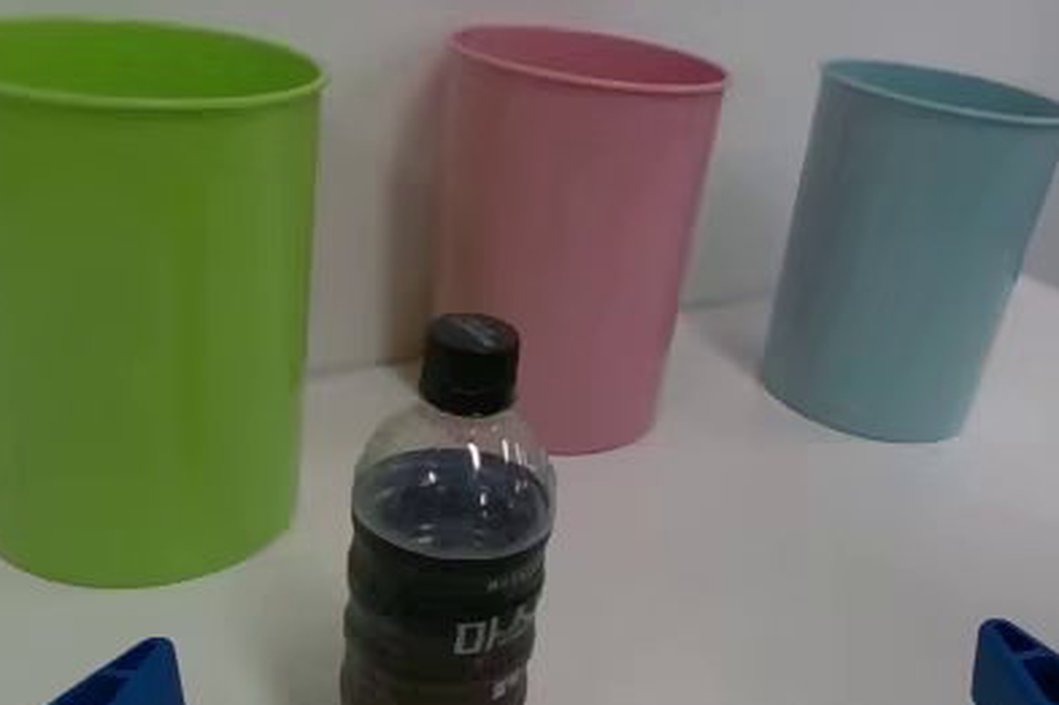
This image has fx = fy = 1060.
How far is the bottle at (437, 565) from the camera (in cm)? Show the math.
Physical size ≈ 6.5 cm
Edges: (347, 559), (543, 574)
Apparent size = sqrt((543 - 347)^2 + (574 - 559)^2) = 197 px
Distance = focal length * physical size / apparent size = 1060 * 6.5 / 197 = 35.0 cm
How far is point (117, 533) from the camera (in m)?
0.46
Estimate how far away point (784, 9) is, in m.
0.78
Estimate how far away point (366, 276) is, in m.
0.68
